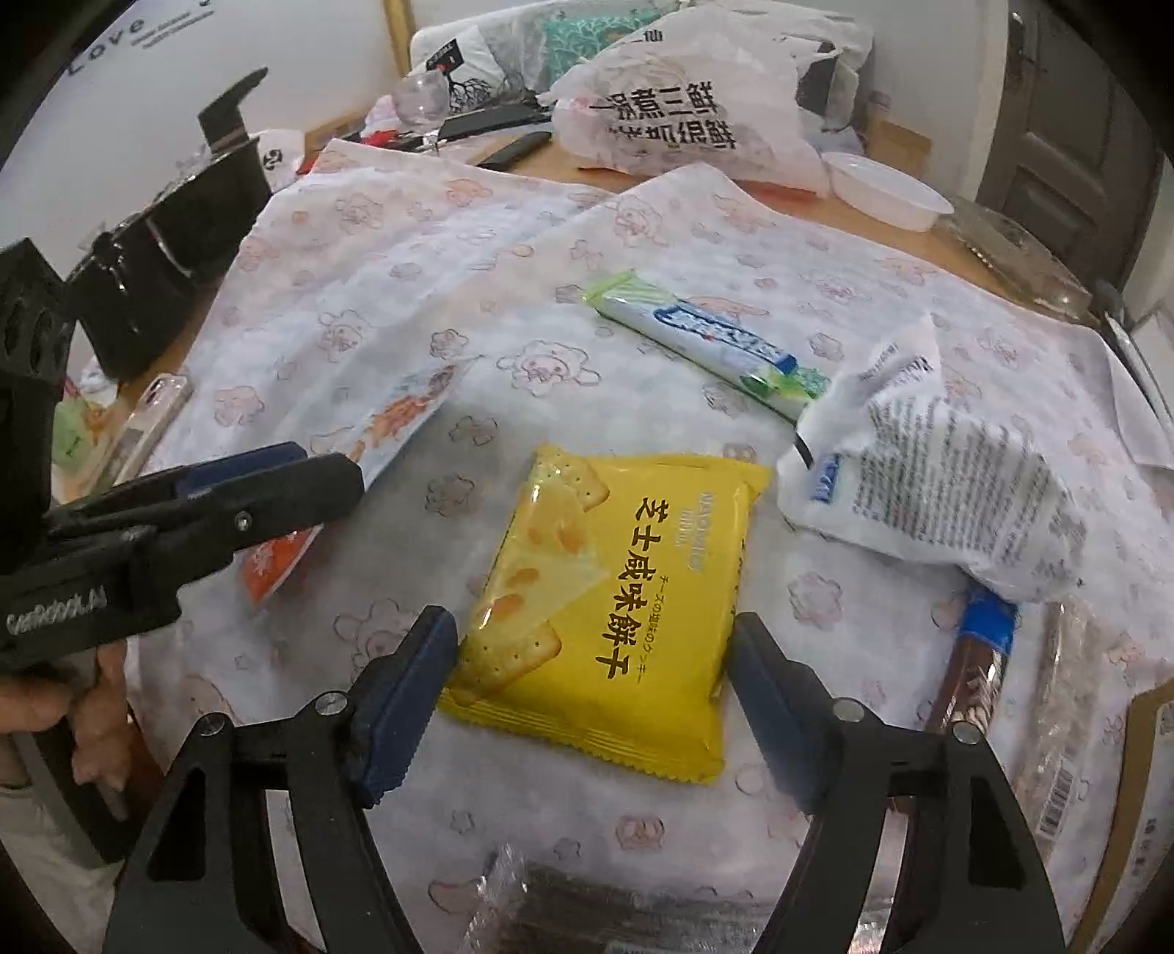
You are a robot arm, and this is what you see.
- estimated width of the yellow cracker pack: 7 cm.
- range the printed plastic bag near column 886, row 468 to the white bowl near column 870, row 187: 33 cm.
- the yellow cracker pack camera depth: 11 cm.
